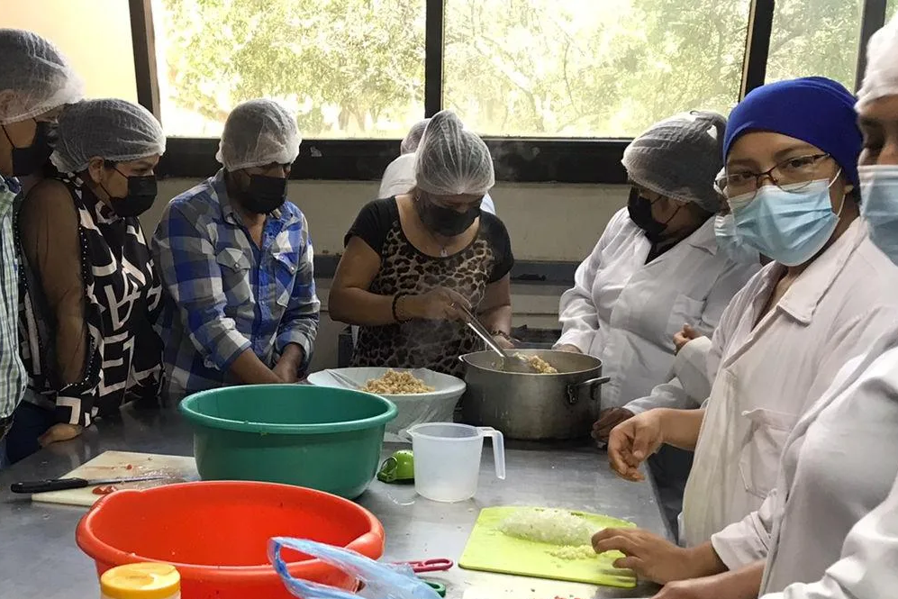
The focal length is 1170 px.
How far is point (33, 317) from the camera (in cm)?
303.6
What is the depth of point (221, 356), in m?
3.178
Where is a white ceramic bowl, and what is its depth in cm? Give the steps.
Position in the image: (403, 402)
Opposite edges: (307, 376), (456, 406)
Apparent size = √((456 - 307)² + (406 - 376)²) = 152 px
Real size ≈ 33.4 cm
Depth = focal length · real size / apparent size = 1170 · 33.4 / 152 = 257.1 cm
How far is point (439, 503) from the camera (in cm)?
222.6
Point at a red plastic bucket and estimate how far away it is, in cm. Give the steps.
Position in the image: (235, 559)
Opposite edges: (86, 516), (353, 588)
Apparent size = √((353 - 86)² + (588 - 516)²) = 277 px
Real size ≈ 37.4 cm
Depth = focal length · real size / apparent size = 1170 · 37.4 / 277 = 158.0 cm
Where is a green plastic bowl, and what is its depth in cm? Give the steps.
Position in the image: (290, 435)
Opposite edges: (192, 427), (381, 441)
Apparent size = √((381 - 192)² + (441 - 427)²) = 190 px
Real size ≈ 33.1 cm
Depth = focal length · real size / apparent size = 1170 · 33.1 / 190 = 203.8 cm
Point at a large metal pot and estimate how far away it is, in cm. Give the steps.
Position in the image: (535, 396)
Opposite edges: (463, 396), (600, 398)
Apparent size = √((600 - 463)² + (398 - 396)²) = 137 px
Real size ≈ 30.9 cm
Depth = focal length · real size / apparent size = 1170 · 30.9 / 137 = 263.9 cm
